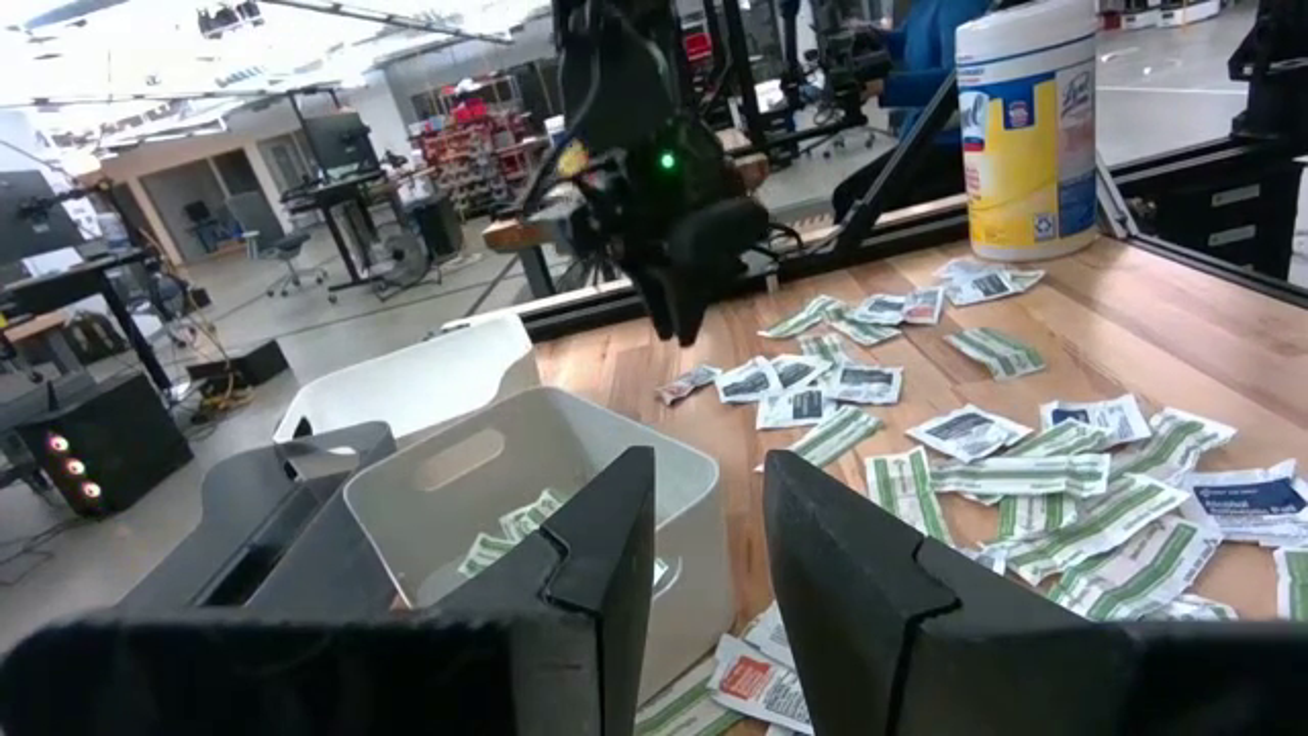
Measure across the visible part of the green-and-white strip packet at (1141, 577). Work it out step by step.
Physical span ≈ 3.2 cm
Opposite edges: (1122, 544), (1158, 606)
Apparent span = √((1158 − 1122)² + (606 − 544)²) = 72 px
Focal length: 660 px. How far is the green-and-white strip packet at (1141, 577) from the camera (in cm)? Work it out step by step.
Depth = focal length × physical span / apparent span = 660 × 3.2 / 72 = 29.3 cm
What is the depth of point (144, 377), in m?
3.12
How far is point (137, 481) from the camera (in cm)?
298.8
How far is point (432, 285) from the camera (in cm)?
468.2
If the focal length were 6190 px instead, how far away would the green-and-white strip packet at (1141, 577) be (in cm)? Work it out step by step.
Depth = focal length × physical span / apparent span = 6190 × 3.2 / 72 = 275.1 cm
